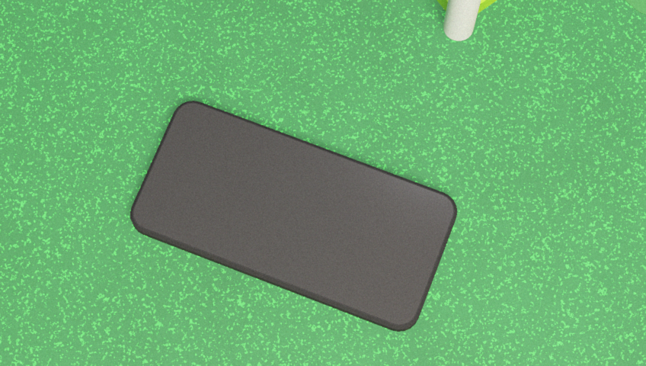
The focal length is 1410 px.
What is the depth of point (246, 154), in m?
0.668
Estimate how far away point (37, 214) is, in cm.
66.8
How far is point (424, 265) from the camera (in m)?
0.652
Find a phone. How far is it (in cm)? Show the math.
Location: (295, 215)
Edge pixels: (152, 161), (437, 268)
Size in the image = sqrt((437 - 152)**2 + (268 - 161)**2) = 304 px
Physical size ~ 14.3 cm
Depth = focal length * physical size / size in the image = 1410 * 14.3 / 304 = 66.3 cm
